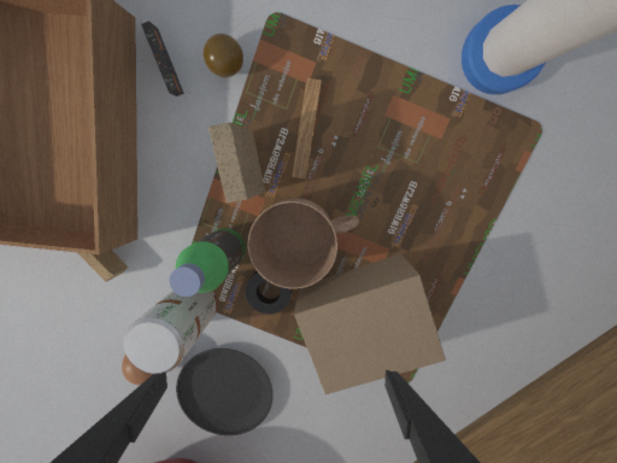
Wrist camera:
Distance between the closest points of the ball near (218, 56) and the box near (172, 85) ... 44 mm
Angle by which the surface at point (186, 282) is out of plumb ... 90°
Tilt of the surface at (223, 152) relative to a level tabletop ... 0°
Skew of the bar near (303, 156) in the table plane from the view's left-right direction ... 81°
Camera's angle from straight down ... 12°
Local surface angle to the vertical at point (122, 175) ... 0°
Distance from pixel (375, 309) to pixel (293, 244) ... 137 mm
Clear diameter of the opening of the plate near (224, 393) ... 136 mm
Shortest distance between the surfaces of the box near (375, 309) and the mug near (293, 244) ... 23 mm
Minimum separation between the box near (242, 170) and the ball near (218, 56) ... 64 mm
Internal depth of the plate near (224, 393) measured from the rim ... 11 mm
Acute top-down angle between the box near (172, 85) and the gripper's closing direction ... 70°
